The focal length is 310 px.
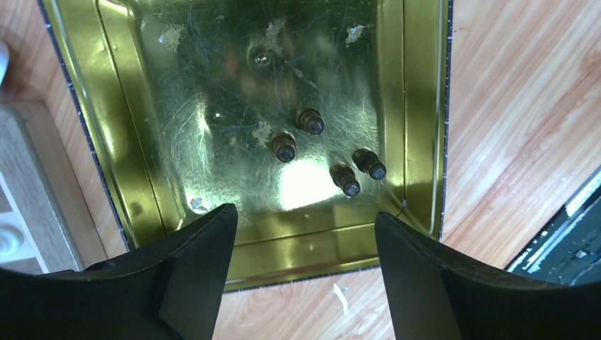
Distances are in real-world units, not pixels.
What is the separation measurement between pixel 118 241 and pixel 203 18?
0.16 metres

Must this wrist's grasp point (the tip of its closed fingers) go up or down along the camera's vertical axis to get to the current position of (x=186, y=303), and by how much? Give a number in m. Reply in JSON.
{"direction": "down", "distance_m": 0.020}

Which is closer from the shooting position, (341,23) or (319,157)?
(341,23)

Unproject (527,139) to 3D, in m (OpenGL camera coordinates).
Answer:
(0.165, 0.025, -0.225)

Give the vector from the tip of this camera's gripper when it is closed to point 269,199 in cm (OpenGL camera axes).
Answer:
(-2.4, 0.1, -6.0)

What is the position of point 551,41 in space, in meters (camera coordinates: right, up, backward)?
(0.165, 0.089, -0.204)

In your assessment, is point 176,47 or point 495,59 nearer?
point 176,47

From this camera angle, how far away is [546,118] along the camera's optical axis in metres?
0.22

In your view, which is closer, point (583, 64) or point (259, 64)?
point (259, 64)

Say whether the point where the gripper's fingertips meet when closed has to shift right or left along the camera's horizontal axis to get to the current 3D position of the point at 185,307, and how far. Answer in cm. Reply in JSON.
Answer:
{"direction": "left", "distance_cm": 3.4}

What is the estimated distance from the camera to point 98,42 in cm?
15.2

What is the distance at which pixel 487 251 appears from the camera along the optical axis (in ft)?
0.84

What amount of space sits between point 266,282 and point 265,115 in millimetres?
99

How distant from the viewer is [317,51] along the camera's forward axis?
0.18 meters

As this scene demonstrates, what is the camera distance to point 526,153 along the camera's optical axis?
22.9cm

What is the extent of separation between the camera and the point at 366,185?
0.705 feet

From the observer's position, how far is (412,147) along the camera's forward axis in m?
0.21

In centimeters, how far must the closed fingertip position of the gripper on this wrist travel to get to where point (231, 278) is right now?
6.8

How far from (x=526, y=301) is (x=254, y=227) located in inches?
7.22

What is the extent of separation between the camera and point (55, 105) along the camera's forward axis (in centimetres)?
17.6

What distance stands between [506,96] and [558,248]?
15.4 cm

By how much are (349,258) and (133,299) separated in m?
0.14

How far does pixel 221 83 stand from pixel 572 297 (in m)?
0.18

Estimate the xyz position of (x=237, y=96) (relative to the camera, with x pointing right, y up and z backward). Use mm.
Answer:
(-41, 46, -184)

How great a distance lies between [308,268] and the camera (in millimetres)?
181
